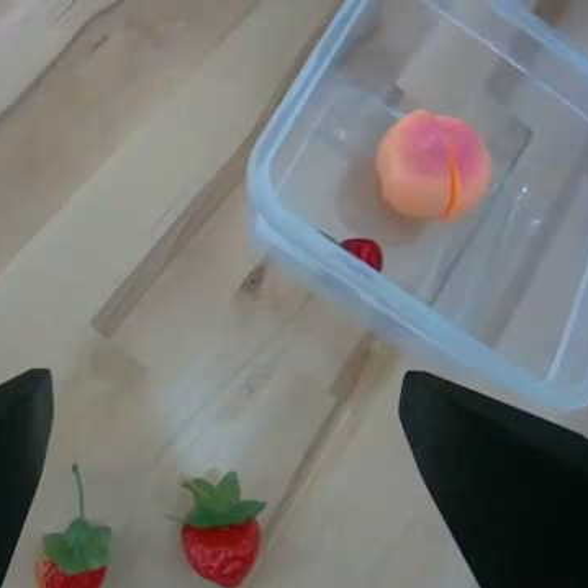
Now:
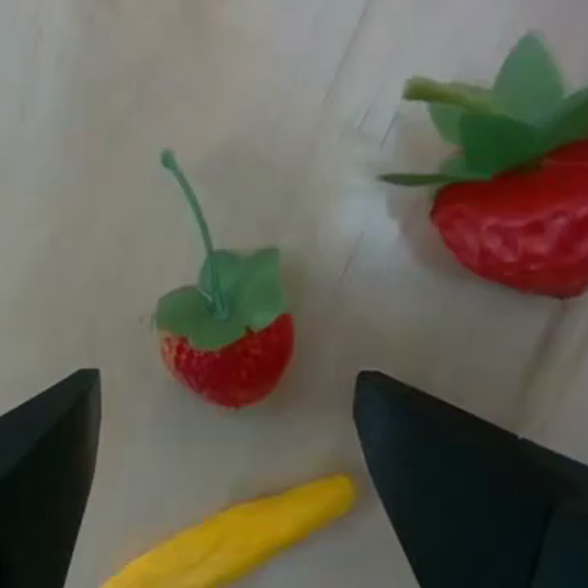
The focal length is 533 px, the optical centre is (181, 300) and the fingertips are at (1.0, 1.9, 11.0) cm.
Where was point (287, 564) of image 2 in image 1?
out of view
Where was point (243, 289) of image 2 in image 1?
[88, 544]
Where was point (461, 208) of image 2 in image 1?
[191, 536]
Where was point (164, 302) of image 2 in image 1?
[46, 538]
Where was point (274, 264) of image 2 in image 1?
[106, 536]
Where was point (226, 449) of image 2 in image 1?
out of view
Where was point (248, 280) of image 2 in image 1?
[91, 540]
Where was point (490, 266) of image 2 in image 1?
[197, 565]
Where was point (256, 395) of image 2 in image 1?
out of view
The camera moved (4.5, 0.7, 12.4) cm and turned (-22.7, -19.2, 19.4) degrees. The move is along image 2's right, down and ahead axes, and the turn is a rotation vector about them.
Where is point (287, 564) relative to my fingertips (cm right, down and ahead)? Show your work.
Same point in image 1: out of view, so can't triangulate
Depth ≈ 12.2 cm
Right of the camera = (x - centre x) · depth / focal length = (287 - 181) · 12.2 / 533 = 2.4 cm
Down from the camera = (y - centre y) · depth / focal length = (564 - 300) · 12.2 / 533 = 6.0 cm
From the fingertips = (right, down, depth) - fingertips = (2.4, 6.0, 12.2) - (1.0, 1.9, 11.0) = (1.4, 4.1, 1.2) cm
Between the fingers? no
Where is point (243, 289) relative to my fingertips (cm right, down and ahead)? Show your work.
Same point in image 1: (88, 544)
Lens distortion: small
Corrected for the turn = (88, 544) rotated by (22.7, 19.2, -19.4) degrees = (313, 308)
Disparity in x = 313 - 243 = 70 px
Pixels from centre = 313 - 181 = 132 px
Depth = (focal length · move right - pixels from centre · move ahead) / disparity = (533 · 4.5 - 132 · 12.4) / 70 = (2398.5 - 1636.8) / 70 = 761.7 / 70 = 10.9 cm
Right of the camera = (x - centre x) · depth / focal length = (243 - 181) · 10.9 / 533 = 1.3 cm
Down from the camera = (y - centre y) · depth / focal length = (289 - 300) · 10.9 / 533 = -0.2 cm
From the fingertips = (right, down, depth) - fingertips = (1.3, -0.2, 10.9) - (1.0, 1.9, 11.0) = (0.3, -2.1, -0.1) cm
Between the fingers? no
